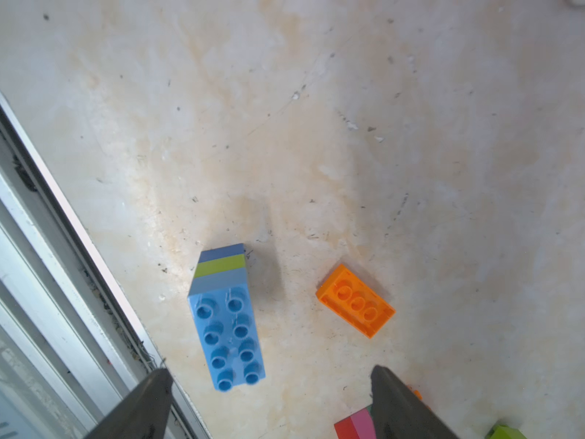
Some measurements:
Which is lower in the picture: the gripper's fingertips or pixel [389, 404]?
Pixel [389, 404]

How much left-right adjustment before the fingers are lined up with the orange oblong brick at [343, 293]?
Right by 5.7 centimetres

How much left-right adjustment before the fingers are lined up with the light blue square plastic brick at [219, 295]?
Left by 2.9 centimetres

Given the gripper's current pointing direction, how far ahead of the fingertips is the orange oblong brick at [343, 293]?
About 9.6 centimetres

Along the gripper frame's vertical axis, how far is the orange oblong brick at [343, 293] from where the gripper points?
Down by 4.2 centimetres

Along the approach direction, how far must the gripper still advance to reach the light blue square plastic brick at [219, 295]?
About 4.3 centimetres

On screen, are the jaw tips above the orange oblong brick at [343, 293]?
No

